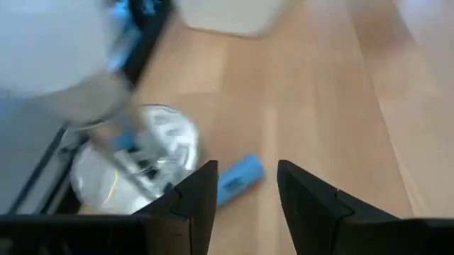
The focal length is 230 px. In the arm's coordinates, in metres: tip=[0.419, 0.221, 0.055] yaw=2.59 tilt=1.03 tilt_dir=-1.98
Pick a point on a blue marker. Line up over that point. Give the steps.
Blue marker: at (238, 180)
Going straight down, the gripper lands at: (265, 211)
Error right in the image ≈ -0.016 m
Error up in the image ≈ 0.020 m
Image right, in the arm's axes = (cos(yaw), sin(yaw)) = (cos(2.59), sin(2.59)) = (-0.852, 0.524)
Image up, in the arm's axes = (-sin(yaw), cos(yaw)) = (-0.524, -0.852)
Move = error right × image right + error up × image up = -0.016 × (-0.852, 0.524) + 0.020 × (-0.524, -0.852) = (0.003, -0.025) m
New position = tip + move = (0.419, 0.221) + (0.003, -0.025) = (0.422, 0.196) m
Length of the move = √(0.003² + (-0.025)²) = 0.025 m
Lined up before moving (within 0.02 m)? 0.025 ≥ 0.02, so no
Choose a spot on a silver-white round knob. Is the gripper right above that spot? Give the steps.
Silver-white round knob: at (138, 166)
Going straight down, the gripper lands at: (265, 211)
Error right in the image ≈ -0.084 m
Error up in the image ≈ 0.027 m
Image right, in the arm's axes = (cos(yaw), sin(yaw)) = (cos(2.59), sin(2.59)) = (-0.852, 0.524)
Image up, in the arm's axes = (-sin(yaw), cos(yaw)) = (-0.524, -0.852)
Move = error right × image right + error up × image up = -0.084 × (-0.852, 0.524) + 0.027 × (-0.524, -0.852) = (0.057, -0.067) m
New position = tip + move = (0.419, 0.221) + (0.057, -0.067) = (0.476, 0.154) m
Length of the move = √(0.057² + (-0.067)²) = 0.088 m
Lined up (within 0.02 m)? 0.088 ≥ 0.02, so no
